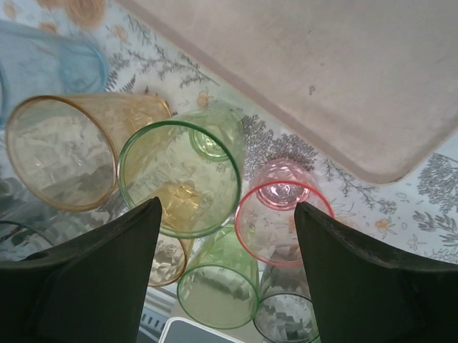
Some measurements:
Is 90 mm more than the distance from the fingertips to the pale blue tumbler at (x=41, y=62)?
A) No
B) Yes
A
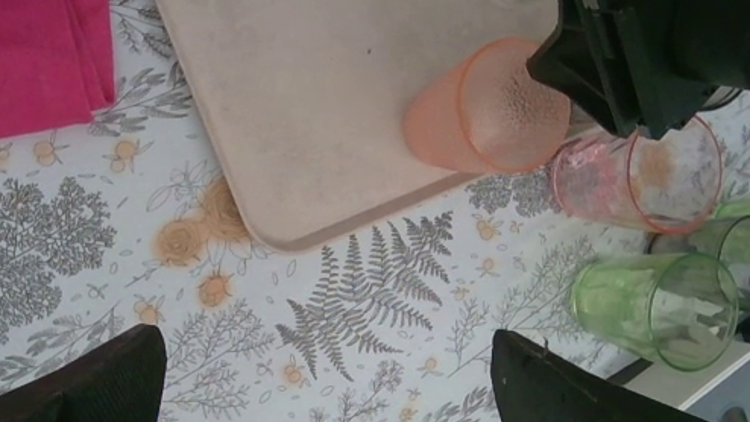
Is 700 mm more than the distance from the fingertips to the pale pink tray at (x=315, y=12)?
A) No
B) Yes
B
